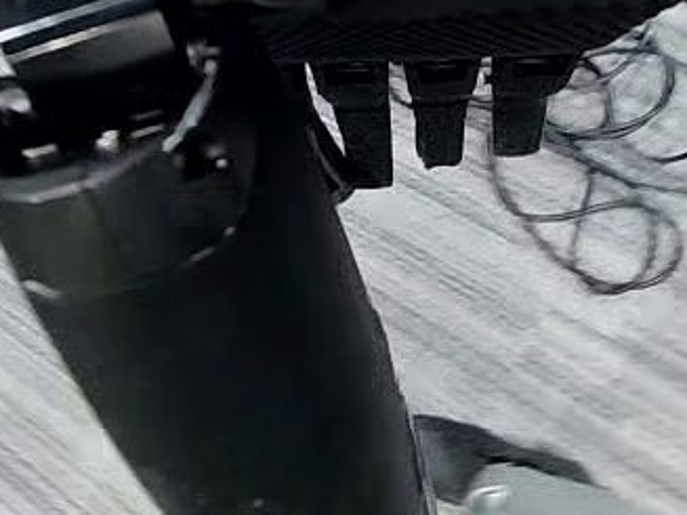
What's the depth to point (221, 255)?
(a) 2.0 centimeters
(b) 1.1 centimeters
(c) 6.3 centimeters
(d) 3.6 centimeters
c
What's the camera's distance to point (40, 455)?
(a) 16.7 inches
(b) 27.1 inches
b
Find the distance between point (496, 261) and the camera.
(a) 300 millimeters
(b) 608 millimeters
b
